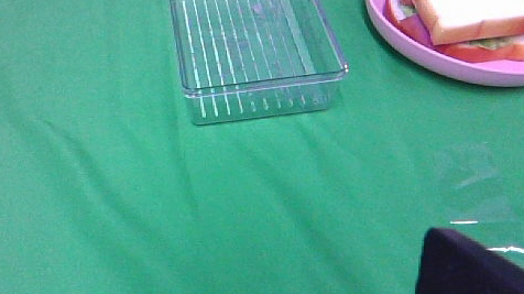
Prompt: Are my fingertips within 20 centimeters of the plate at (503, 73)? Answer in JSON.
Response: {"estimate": false}

